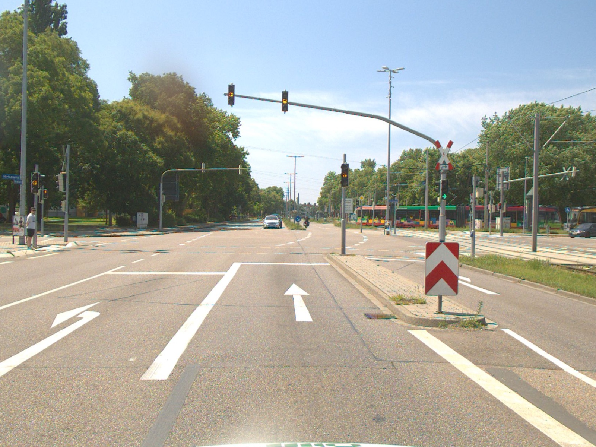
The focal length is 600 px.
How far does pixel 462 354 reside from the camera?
685 centimetres

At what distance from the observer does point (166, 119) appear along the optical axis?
58144 mm

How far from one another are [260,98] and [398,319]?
18.1 meters

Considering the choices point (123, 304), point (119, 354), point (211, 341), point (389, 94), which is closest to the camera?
point (119, 354)

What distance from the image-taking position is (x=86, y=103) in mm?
52400

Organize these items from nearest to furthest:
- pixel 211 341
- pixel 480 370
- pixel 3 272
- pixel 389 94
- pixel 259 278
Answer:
1. pixel 480 370
2. pixel 211 341
3. pixel 259 278
4. pixel 3 272
5. pixel 389 94

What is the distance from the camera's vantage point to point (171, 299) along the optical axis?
1080 cm

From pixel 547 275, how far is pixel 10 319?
1300cm

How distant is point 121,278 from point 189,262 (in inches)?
189

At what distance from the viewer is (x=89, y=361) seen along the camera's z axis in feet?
20.7

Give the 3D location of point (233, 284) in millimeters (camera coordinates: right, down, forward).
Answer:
(-1429, 1293, 13332)

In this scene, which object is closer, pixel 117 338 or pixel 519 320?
pixel 117 338

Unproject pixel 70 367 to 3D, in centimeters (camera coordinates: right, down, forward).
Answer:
(-229, 138, 601)

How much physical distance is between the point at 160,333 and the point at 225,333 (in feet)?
2.71

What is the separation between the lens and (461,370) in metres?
6.15

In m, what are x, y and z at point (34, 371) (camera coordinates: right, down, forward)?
(-2.61, 1.40, 5.89)

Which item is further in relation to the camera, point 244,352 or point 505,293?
point 505,293

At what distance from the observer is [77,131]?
5048cm

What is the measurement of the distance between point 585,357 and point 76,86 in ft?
167

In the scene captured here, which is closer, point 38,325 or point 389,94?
point 38,325

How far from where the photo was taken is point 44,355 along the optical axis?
6.51 meters

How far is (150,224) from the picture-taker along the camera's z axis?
2418 inches

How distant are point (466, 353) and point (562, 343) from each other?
1527 millimetres
